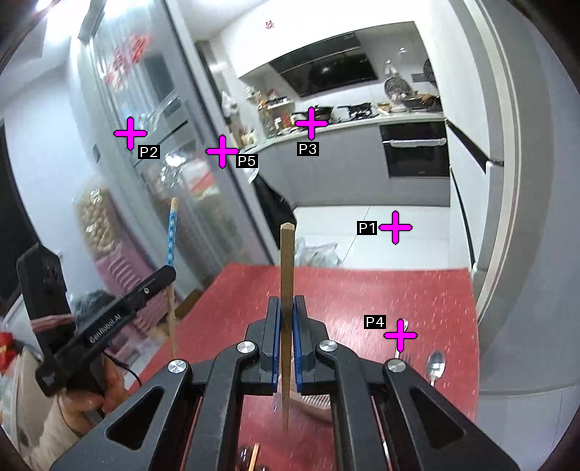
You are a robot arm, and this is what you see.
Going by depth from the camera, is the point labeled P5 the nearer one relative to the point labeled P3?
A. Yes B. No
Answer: A
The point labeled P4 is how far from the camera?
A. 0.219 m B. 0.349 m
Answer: B
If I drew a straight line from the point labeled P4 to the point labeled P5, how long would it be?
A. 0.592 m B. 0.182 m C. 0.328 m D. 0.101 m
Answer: A
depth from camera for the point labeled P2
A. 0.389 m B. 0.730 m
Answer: B
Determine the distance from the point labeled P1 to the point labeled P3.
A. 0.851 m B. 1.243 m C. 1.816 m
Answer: B
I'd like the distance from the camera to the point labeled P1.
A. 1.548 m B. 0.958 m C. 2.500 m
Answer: A
